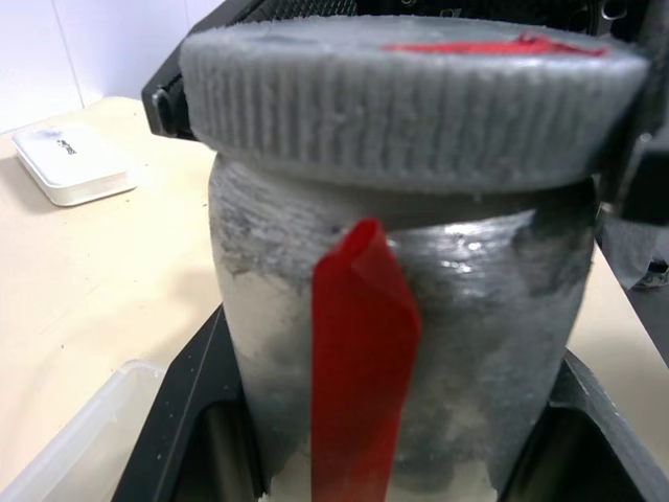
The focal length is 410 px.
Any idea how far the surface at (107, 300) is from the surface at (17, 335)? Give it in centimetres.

5.4cm.

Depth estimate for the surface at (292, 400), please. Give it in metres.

0.056m.

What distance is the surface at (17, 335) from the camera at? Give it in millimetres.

256mm.

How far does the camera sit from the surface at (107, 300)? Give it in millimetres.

284mm.

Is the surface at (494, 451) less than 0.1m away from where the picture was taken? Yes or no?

Yes.

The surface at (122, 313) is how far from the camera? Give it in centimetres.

27.4cm.

